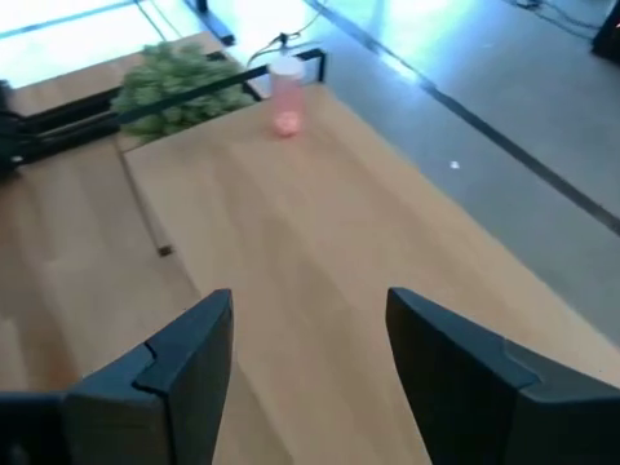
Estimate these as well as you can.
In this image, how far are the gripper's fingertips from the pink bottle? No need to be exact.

Approx. 25 centimeters.

